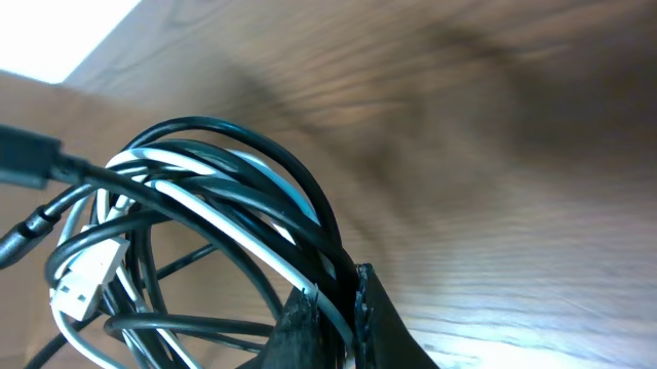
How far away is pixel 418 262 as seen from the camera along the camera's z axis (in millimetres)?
233

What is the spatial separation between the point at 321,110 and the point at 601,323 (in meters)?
0.238

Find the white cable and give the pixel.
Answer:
(254, 245)

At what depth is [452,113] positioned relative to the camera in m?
0.229

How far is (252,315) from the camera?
32.3cm

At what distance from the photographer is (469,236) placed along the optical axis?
214mm

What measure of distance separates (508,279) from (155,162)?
0.655 feet

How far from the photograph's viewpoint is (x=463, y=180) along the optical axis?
8.67 inches

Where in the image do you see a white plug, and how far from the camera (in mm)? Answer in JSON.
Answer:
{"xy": [83, 282], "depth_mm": 116}

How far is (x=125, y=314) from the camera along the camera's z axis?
0.122 meters

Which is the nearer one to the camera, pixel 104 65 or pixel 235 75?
pixel 235 75

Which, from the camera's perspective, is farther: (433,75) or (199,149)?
(433,75)

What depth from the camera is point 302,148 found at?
307mm

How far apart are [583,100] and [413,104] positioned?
0.334 feet

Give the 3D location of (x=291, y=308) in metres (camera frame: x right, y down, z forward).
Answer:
(-0.008, 0.028, 0.074)

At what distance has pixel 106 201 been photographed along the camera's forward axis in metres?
0.114

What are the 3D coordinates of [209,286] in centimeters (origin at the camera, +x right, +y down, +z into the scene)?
(-12.7, 11.5, 36.6)

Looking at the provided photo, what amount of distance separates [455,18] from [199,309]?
375 millimetres

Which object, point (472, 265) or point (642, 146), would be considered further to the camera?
point (472, 265)
